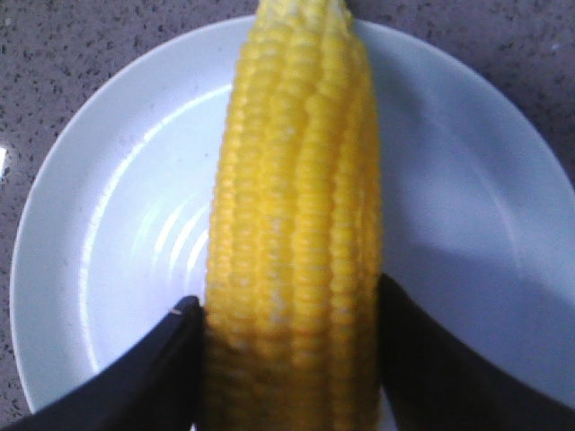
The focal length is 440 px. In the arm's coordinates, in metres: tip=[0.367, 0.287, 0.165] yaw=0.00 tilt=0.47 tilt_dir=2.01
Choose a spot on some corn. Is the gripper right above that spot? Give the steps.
Corn: at (294, 253)
Where the gripper would land: (295, 326)
Error right in the image ~ 0.005 m
Error up in the image ~ 0.020 m
Image right, in the arm's axes = (cos(yaw), sin(yaw)) = (cos(0.00), sin(0.00)) = (1.000, 0.000)
Image up, in the arm's axes = (-sin(yaw), cos(yaw)) = (0.000, 1.000)
Move = error right * image right + error up * image up = 0.005 * (1.000, 0.000) + 0.020 * (0.000, 1.000) = (0.005, 0.020) m
New position = tip + move = (0.367, 0.287) + (0.005, 0.020) = (0.372, 0.307) m
Distance to move = sqrt(0.005**2 + 0.020**2) = 0.021 m
Lined up (within 0.02 m)? 0.021 >= 0.02, so no
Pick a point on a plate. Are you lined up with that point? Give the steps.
Plate: at (478, 193)
Where the gripper would land: (295, 326)
Error right in the image ~ 0.053 m
Error up in the image ~ 0.035 m
Image right, in the arm's axes = (cos(yaw), sin(yaw)) = (cos(0.00), sin(0.00)) = (1.000, 0.000)
Image up, in the arm's axes = (-sin(yaw), cos(yaw)) = (0.000, 1.000)
Move = error right * image right + error up * image up = 0.053 * (1.000, 0.000) + 0.035 * (0.000, 1.000) = (0.053, 0.035) m
New position = tip + move = (0.367, 0.287) + (0.053, 0.035) = (0.420, 0.322) m
Distance to move = sqrt(0.053**2 + 0.035**2) = 0.064 m
Lined up (within 0.02 m)? 0.064 >= 0.02, so no
